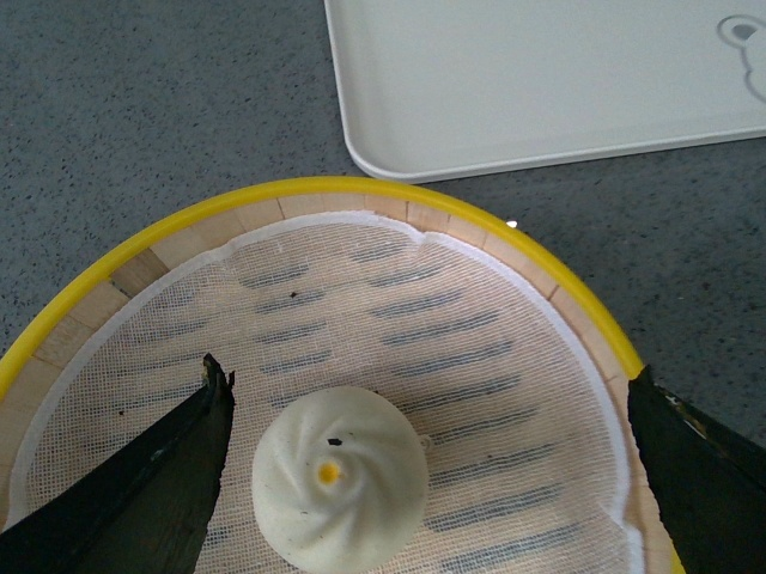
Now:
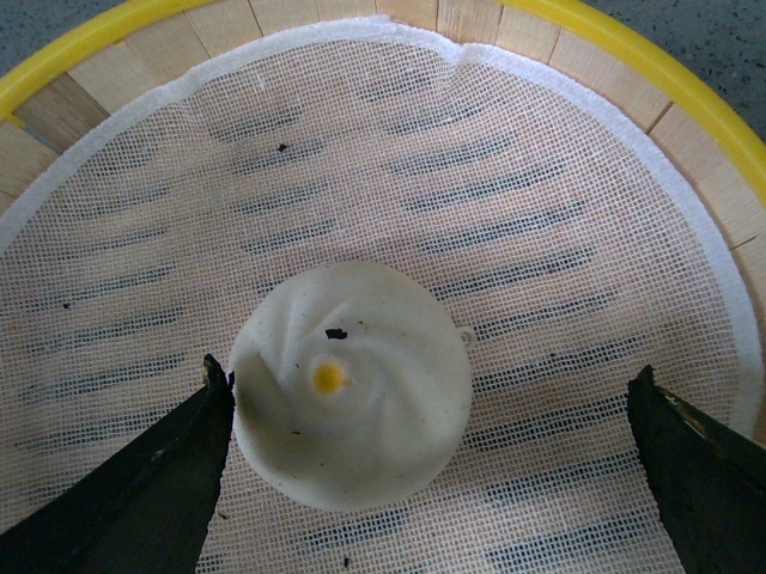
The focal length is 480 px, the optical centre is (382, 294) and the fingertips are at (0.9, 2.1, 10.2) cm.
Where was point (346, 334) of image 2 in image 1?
[341, 442]
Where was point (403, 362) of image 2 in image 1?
[380, 462]
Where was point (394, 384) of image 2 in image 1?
[373, 478]
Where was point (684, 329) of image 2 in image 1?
[581, 438]
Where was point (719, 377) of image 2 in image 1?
[605, 474]
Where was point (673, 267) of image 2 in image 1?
[572, 392]
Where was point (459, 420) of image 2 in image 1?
[418, 505]
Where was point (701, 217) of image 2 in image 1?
[585, 358]
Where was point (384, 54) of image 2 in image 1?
[370, 232]
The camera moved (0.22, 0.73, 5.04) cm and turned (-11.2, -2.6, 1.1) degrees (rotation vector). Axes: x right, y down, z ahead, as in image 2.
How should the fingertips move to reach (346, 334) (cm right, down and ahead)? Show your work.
In image 1: (341, 442)
Lens distortion: small
With the camera's turn undone = (341, 442) rotated by (11.2, 2.6, -1.1) degrees = (366, 344)
Parallax in x = 366 - 346 = 20 px
Pixels from centre = 366 - 382 = -16 px
Depth = (focal length * move right - pixels from centre * move ahead) / parallax = (480 * 0.22 - (-16) * 5.04) / 20 = (105.6 - (-80.64)) / 20 = 186.24 / 20 = 9.3 cm
Right of the camera = (x - centre x) * depth / focal length = (346 - 382) * 9.3 / 480 = -0.7 cm
Down from the camera = (y - centre y) * depth / focal length = (334 - 294) * 9.3 / 480 = 0.8 cm
From the fingertips = (right, down, depth) - fingertips = (-0.7, 0.8, 9.3) - (0.9, 2.1, 10.2) = (-1.6, -1.3, -0.9) cm
Between the fingers? maybe
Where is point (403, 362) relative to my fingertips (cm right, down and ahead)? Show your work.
In image 1: (380, 462)
Lens distortion: small
With the camera's turn undone = (380, 462) rotated by (11.2, 2.6, -1.1) degrees = (404, 362)
Parallax in x = 404 - 403 = 1 px, too small to triangulate
Depth by eye ≈ 9.3 cm
Right of the camera = (x - centre x) * depth / focal length = (403 - 382) * 9.3 / 480 = 0.4 cm
Down from the camera = (y - centre y) * depth / focal length = (362 - 294) * 9.3 / 480 = 1.3 cm
From the fingertips = (right, down, depth) - fingertips = (0.4, 1.3, 9.3) - (0.9, 2.1, 10.2) = (-0.5, -0.8, -0.9) cm
Between the fingers? maybe
